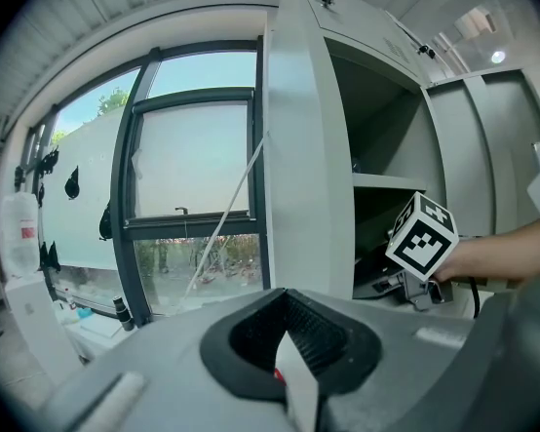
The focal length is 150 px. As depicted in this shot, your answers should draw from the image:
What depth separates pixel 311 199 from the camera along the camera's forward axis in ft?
0.545

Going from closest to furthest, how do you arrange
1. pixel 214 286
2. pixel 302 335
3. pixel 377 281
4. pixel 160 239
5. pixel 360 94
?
pixel 302 335 → pixel 377 281 → pixel 360 94 → pixel 160 239 → pixel 214 286

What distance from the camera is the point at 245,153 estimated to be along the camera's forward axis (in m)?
0.838

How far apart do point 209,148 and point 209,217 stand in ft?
1.353

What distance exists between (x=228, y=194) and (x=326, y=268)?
2.557 feet

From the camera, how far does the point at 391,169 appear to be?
305mm

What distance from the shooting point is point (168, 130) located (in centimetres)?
77.5

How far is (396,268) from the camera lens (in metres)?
0.157

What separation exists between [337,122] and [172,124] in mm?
1078

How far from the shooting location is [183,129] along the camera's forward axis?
78.9 cm

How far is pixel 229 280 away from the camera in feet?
3.265

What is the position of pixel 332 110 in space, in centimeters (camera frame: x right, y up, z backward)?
(6.3, 11.1, -12.5)

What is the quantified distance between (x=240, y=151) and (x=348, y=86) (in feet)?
2.328

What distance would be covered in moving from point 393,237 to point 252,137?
860 mm

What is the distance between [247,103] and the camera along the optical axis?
82.8cm

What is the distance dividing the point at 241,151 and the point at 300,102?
0.737m

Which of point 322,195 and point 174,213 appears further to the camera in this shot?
point 174,213

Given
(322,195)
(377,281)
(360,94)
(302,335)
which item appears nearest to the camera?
(302,335)

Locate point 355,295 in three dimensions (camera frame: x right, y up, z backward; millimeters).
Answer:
(141, -136, -204)

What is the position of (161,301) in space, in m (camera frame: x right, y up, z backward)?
(-0.763, -0.586, -0.821)

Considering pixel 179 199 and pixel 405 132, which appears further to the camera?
pixel 179 199

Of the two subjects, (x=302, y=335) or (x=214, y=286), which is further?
(x=214, y=286)

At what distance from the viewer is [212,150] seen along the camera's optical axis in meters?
0.816
